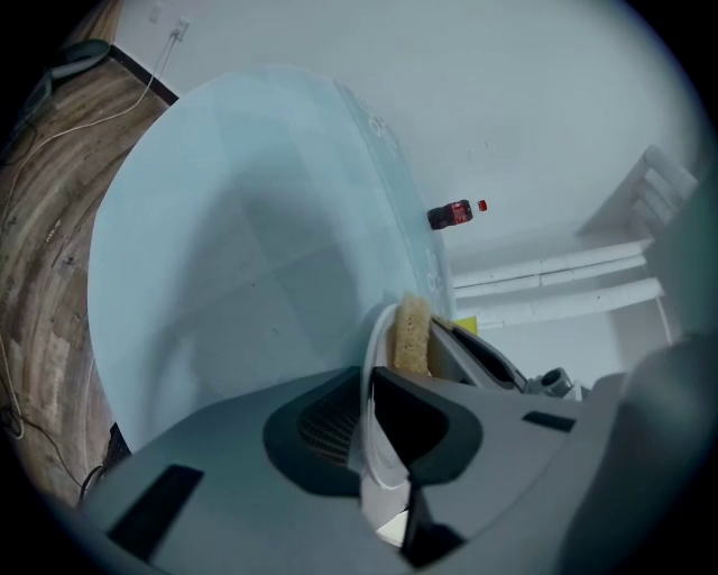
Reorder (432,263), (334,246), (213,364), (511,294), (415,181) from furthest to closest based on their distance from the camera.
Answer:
1. (511,294)
2. (415,181)
3. (432,263)
4. (334,246)
5. (213,364)

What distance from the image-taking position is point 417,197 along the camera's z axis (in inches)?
15.06

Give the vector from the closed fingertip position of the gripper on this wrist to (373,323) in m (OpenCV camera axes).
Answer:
(0.002, -0.024, 0.028)

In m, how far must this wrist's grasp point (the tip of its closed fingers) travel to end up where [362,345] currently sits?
0.020

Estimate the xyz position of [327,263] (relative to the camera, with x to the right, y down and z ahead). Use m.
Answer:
(-0.021, -0.015, 0.101)

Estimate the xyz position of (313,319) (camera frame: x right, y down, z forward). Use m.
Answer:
(-0.025, 0.016, 0.086)

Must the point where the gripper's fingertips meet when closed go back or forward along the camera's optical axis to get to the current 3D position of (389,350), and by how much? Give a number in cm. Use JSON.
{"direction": "forward", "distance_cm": 2.6}

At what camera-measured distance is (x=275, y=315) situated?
0.228ft

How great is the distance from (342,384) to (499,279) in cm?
79.2

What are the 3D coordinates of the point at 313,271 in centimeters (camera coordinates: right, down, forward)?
(-2.6, -0.9, 9.1)

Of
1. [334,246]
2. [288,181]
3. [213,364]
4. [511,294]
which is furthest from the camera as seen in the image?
[511,294]

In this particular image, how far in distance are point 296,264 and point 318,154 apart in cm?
9.3

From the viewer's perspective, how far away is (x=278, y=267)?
7.4 centimetres

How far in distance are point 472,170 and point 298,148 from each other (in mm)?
765

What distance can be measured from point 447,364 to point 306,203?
0.145 m

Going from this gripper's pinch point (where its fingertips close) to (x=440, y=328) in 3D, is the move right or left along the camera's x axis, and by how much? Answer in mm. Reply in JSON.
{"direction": "right", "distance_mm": 59}

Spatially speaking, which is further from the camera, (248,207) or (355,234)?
(355,234)

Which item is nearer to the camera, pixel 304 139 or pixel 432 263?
pixel 304 139

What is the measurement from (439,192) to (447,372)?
781mm

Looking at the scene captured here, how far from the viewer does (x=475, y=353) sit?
0.141 m

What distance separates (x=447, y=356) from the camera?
113mm

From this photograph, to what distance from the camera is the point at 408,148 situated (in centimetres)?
52.3

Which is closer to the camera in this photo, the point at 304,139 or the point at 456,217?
the point at 304,139

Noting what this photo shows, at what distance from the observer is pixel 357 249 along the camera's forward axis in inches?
5.11

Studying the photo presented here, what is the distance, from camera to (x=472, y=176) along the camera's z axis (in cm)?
55.6

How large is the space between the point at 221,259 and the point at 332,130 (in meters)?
0.163

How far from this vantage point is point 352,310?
114 mm
